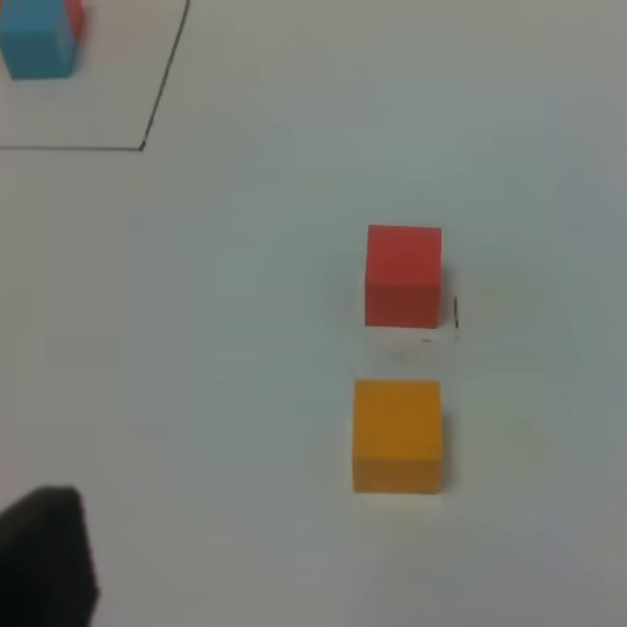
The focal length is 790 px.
> How far into the scene is the orange cube located at (396, 447), counting from the camera, in m? Leave out the unit.
0.352
> Teleop check — nudging the hand 0.5 metres forward, would it still be short of the red cube located at (401, 254)? Return a boolean.
False
> Determine if the red cube located at (401, 254) is positioned left of the end effector. Return a boolean.
False
